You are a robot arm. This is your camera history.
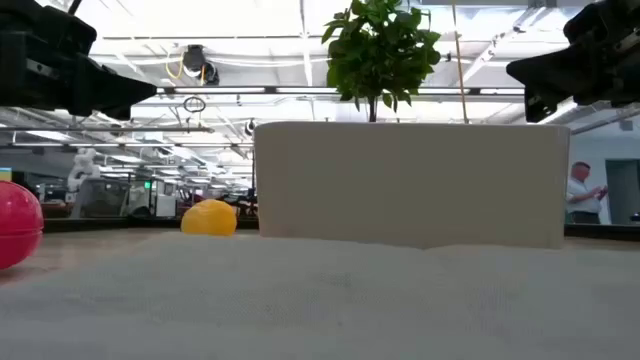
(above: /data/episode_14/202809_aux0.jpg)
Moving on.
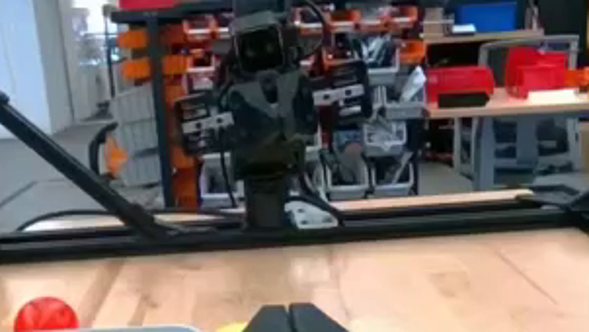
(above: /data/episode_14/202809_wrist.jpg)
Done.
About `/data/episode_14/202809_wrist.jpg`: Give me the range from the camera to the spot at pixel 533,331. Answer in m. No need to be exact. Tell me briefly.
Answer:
Close to 0.5 meters.
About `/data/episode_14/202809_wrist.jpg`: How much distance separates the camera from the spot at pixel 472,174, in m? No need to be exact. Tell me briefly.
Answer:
3.0 meters.
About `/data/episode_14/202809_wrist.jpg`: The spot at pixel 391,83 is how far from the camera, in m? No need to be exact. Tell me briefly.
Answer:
Somewhere near 2.3 meters.
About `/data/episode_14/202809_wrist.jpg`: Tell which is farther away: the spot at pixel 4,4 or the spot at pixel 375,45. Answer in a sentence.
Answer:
I think the spot at pixel 4,4.
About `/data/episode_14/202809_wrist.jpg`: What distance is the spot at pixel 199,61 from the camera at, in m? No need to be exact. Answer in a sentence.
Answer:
I'd say 2.4 meters.
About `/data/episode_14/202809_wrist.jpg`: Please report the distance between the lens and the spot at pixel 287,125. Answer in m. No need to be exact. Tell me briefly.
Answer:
Looks like 0.6 meters.
